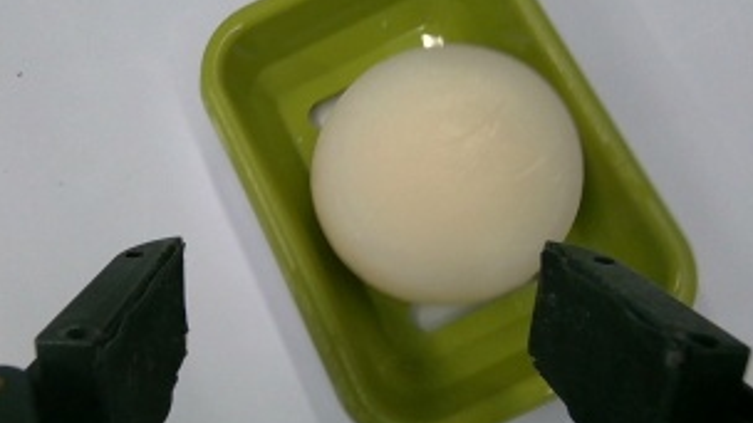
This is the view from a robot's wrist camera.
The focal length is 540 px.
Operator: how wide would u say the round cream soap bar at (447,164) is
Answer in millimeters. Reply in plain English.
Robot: The round cream soap bar at (447,164) measures 63 mm across.
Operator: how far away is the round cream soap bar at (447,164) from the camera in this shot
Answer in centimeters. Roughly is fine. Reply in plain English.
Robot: The round cream soap bar at (447,164) sits 12 cm from the camera.
